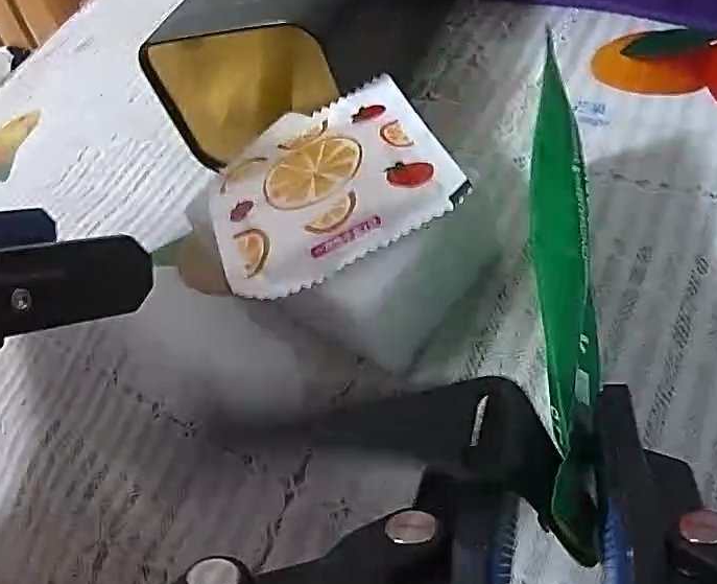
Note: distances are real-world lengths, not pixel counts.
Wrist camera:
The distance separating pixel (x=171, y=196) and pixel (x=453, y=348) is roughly 14.3 centimeters.
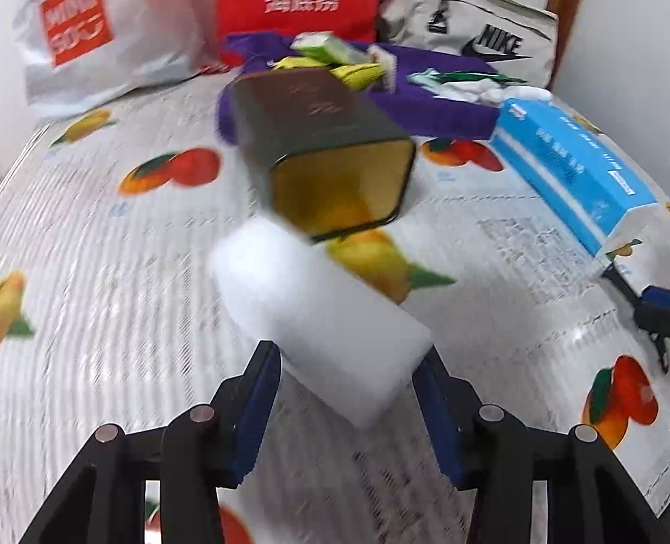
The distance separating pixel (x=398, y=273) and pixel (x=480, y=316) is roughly 5.1 centimeters.
